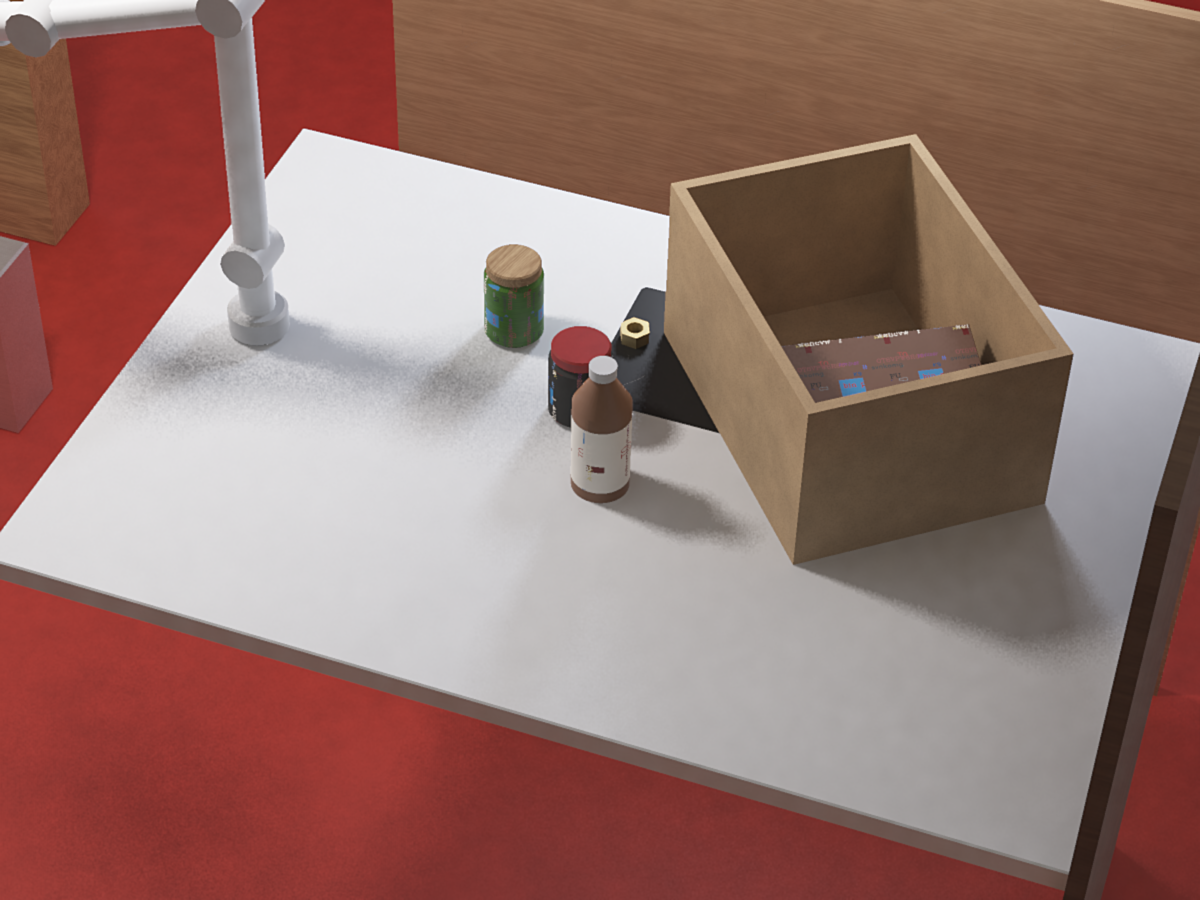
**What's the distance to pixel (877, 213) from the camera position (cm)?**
305 cm.

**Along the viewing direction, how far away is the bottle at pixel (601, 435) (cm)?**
280 cm.

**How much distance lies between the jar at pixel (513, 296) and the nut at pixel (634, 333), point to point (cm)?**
16 cm.

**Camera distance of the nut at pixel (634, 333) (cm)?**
305 cm.

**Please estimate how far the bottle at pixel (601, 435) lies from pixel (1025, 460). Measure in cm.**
46 cm.

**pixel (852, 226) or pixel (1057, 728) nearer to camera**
Pixel (1057, 728).

